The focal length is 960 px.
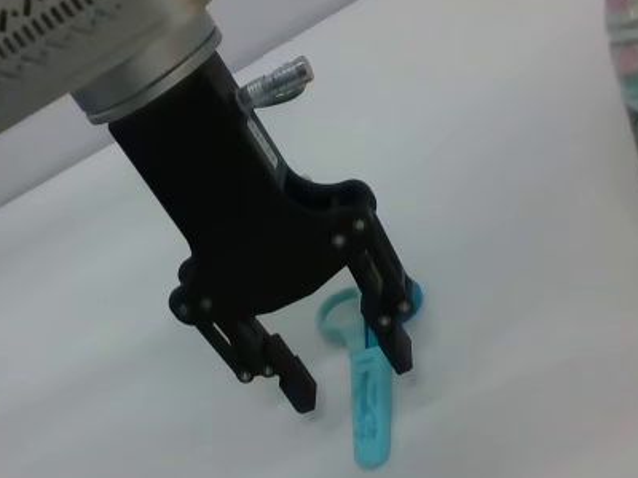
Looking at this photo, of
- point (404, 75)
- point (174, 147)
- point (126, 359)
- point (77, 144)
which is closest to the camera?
point (174, 147)

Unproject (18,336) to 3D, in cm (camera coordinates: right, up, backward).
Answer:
(-19.4, -6.3, -61.4)

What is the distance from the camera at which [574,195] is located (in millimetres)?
491

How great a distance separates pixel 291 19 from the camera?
0.86 m

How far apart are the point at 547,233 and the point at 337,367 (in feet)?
0.40

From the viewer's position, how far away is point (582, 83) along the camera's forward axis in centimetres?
58.0

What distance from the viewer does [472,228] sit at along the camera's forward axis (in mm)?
503

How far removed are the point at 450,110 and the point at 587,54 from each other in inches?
3.40

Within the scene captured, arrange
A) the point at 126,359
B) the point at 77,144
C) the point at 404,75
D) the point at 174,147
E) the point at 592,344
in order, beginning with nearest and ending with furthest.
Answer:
the point at 174,147 < the point at 592,344 < the point at 126,359 < the point at 404,75 < the point at 77,144

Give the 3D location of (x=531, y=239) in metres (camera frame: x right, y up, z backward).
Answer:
(0.103, -0.001, -0.474)

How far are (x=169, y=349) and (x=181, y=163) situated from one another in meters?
0.22

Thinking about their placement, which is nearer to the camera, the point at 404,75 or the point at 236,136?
the point at 236,136

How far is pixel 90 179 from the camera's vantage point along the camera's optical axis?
79.0 centimetres

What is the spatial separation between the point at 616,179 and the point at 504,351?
12.3 cm

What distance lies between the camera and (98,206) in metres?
0.74

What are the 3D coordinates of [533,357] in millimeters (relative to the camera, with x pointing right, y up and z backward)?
(89, -50, -406)

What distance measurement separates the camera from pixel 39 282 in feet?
2.19

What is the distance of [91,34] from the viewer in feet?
0.91

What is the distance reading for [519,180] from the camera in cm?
52.2

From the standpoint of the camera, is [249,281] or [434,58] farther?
[434,58]

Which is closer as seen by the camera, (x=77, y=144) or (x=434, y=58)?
(x=434, y=58)

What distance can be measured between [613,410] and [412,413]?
82 millimetres

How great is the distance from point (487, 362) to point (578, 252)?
0.08m
